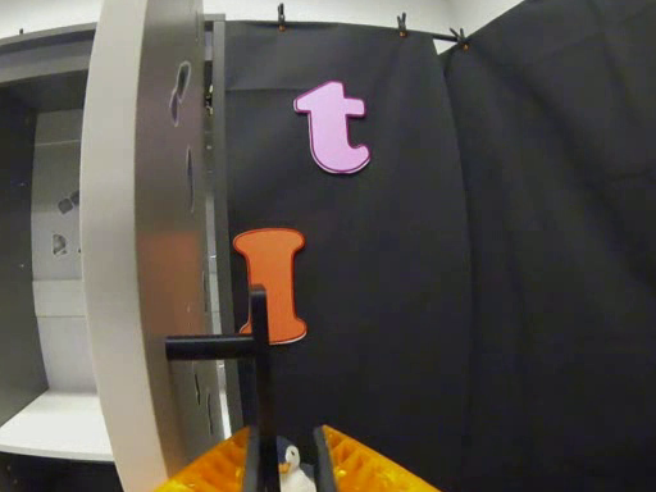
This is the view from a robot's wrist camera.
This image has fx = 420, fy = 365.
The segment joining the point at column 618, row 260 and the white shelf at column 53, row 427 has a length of 103.5 cm.
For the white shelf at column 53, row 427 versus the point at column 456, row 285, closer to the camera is the white shelf at column 53, row 427.
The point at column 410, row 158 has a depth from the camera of 98.7 cm.
